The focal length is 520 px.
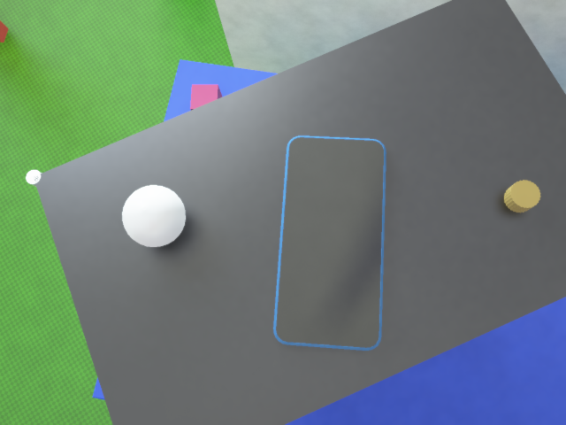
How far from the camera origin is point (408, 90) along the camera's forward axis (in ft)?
1.40

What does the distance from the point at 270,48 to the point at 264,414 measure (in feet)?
3.50

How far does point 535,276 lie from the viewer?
1.258ft

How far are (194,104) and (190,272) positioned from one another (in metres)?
0.54

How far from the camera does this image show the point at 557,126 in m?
0.41

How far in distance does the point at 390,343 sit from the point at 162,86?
1566 millimetres

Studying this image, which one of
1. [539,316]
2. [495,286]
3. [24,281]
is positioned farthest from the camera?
[24,281]

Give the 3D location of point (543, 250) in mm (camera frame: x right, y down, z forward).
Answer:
(193, 28, 388)

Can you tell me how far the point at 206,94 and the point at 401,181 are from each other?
1.813ft

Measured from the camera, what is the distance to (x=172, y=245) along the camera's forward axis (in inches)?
15.96

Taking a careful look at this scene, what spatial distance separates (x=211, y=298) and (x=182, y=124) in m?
0.14

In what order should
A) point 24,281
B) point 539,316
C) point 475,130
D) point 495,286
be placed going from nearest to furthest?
point 495,286 < point 475,130 < point 539,316 < point 24,281

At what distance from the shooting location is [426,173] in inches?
16.04

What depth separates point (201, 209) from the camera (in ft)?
1.35

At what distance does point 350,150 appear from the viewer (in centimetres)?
40.7

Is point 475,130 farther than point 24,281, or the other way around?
point 24,281

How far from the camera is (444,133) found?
41.5cm

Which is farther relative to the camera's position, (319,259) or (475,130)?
(475,130)

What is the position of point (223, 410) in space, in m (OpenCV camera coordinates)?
(-0.043, 0.141, 0.374)

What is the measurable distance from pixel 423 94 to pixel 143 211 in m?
0.24

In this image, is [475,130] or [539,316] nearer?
[475,130]

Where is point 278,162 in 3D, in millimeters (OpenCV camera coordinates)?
(-4, -40, 417)

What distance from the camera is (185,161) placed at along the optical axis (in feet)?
1.38
